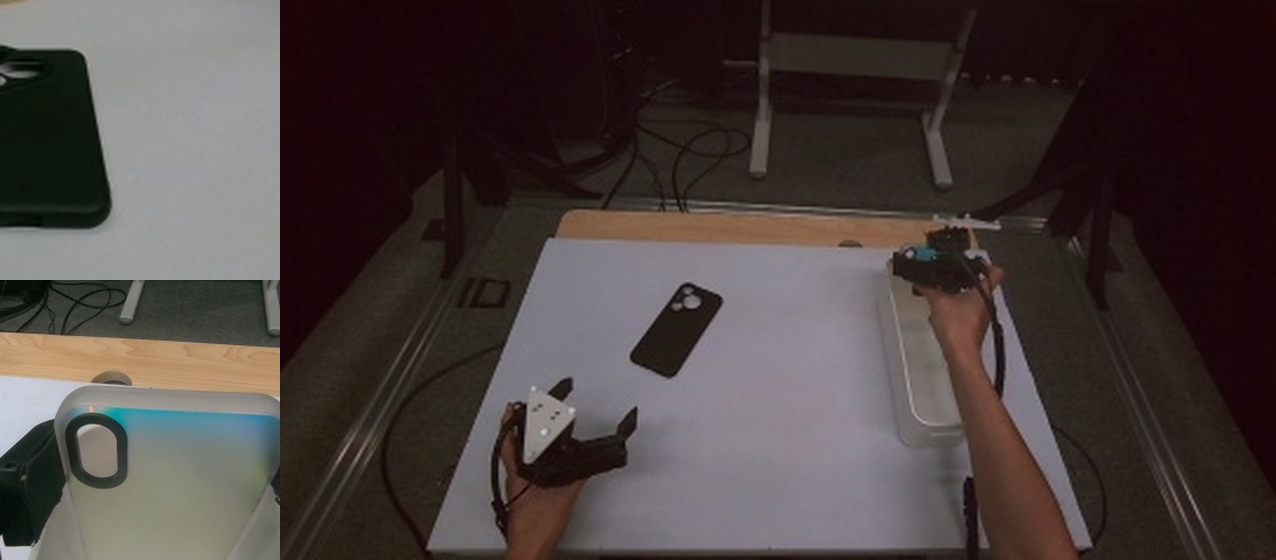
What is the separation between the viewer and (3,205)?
0.685 ft

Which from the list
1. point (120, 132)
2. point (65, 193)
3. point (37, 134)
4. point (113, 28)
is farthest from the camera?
point (113, 28)

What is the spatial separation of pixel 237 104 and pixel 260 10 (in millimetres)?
164

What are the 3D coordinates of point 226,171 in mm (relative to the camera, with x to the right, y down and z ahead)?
(41, 16, 268)

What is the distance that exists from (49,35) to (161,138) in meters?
0.149

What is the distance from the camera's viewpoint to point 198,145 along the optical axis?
28.3cm

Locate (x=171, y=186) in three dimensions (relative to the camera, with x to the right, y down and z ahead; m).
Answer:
(0.014, 0.023, 0.250)

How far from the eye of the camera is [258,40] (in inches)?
16.09

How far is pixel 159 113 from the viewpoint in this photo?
12.02 inches

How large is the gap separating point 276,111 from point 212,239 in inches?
4.86

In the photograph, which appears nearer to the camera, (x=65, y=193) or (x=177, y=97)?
(x=65, y=193)

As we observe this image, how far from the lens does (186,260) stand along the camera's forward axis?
212mm

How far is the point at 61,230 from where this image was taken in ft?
0.706

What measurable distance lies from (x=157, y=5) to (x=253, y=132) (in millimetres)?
194

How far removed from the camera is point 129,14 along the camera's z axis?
0.430 meters

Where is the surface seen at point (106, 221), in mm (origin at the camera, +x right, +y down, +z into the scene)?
(-15, 36, 224)

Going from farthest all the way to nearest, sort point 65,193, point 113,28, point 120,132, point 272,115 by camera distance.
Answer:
point 113,28, point 272,115, point 120,132, point 65,193

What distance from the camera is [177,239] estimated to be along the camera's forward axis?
221 mm

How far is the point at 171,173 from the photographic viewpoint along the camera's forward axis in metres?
0.259

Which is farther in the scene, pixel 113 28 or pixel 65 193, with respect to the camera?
pixel 113 28

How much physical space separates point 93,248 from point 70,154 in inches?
2.16

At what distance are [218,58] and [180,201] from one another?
0.524 ft
